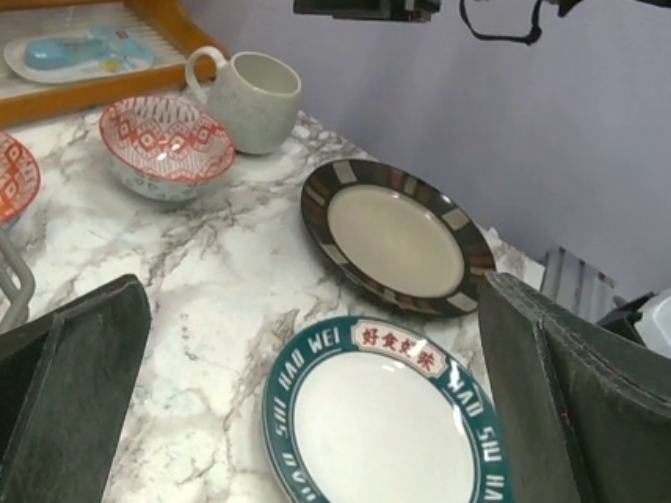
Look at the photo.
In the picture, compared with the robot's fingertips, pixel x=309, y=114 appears higher.
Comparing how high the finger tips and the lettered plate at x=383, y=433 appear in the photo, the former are higher.
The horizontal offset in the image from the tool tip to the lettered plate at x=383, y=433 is 3.9 centimeters right.
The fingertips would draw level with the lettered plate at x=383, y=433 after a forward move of 8.5 centimeters.
